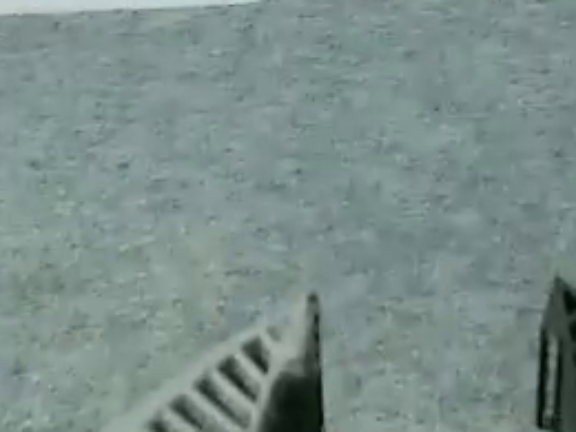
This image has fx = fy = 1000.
Measured from the camera, the spot at pixel (413, 216) is 33.4 cm away.
The spot at pixel (466, 153) lies at roughly 35.3 cm from the camera.
The distance between the lens and the spot at pixel (63, 63) is 45.3 cm.
The spot at pixel (249, 300) and the spot at pixel (413, 216) sit about 6.2 cm from each other.
The vector from the spot at pixel (512, 131) to the spot at pixel (89, 32) has a length of 21.4 cm.
When the spot at pixel (89, 32) and the spot at pixel (512, 131) are compared by camera distance, the farther is the spot at pixel (89, 32).
Seen from the camera, of the spot at pixel (58, 85) and the spot at pixel (249, 300) the further one is the spot at pixel (58, 85).
